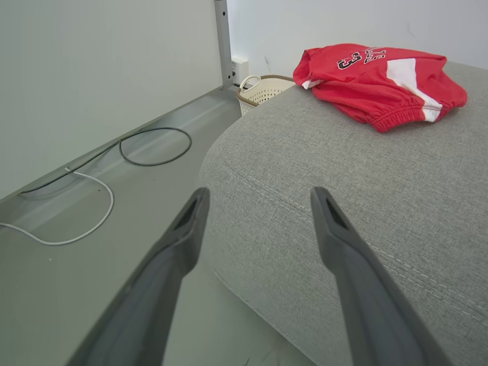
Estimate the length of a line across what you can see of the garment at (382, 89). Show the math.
Actual size ≈ 20.0 cm
Opposite edges: (294, 81), (466, 97)
Size in pixels = √((466 - 294)² + (97 - 81)²) = 173 px
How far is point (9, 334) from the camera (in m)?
0.411
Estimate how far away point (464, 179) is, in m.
0.209
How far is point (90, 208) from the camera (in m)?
0.631
